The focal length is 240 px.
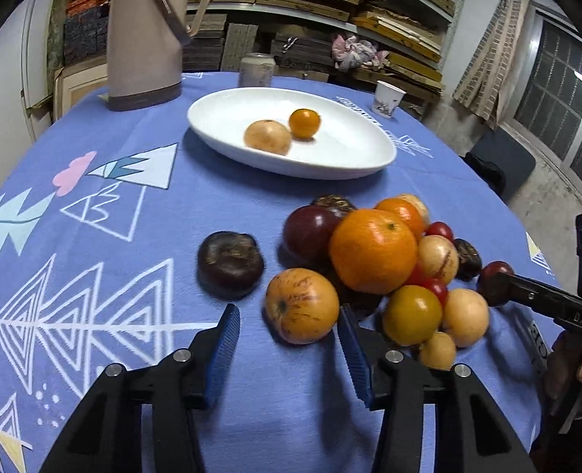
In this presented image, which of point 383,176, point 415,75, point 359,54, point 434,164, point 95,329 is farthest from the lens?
point 415,75

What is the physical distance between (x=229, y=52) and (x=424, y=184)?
1.310 meters

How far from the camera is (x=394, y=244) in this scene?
0.353 ft

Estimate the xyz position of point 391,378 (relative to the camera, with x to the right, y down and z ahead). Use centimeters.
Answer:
(3.4, 4.7, 6.6)

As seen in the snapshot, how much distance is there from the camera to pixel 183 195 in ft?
0.612

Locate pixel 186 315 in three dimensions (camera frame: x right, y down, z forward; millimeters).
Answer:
(-59, 44, 121)

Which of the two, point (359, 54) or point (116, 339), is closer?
point (116, 339)

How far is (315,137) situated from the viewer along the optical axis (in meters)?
0.299

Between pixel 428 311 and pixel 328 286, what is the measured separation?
0.064 m

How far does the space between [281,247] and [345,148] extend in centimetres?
19.3

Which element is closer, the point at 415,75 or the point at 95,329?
the point at 95,329

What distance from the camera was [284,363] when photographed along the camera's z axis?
11.5 cm

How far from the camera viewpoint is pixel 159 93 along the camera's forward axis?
328mm

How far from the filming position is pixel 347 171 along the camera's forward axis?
0.657 ft

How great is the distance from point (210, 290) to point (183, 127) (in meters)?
0.246

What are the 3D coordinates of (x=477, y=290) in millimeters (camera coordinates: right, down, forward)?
(163, 44, 162)

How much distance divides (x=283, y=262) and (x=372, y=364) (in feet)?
0.323

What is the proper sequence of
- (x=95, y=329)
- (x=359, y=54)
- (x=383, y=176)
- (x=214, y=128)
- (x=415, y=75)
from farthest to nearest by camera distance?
(x=415, y=75), (x=359, y=54), (x=383, y=176), (x=214, y=128), (x=95, y=329)

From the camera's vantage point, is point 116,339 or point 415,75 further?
point 415,75

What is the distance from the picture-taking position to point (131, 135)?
247 millimetres

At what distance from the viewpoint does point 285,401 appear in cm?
10.1

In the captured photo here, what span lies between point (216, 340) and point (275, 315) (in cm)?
3.7

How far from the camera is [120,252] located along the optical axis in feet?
0.450
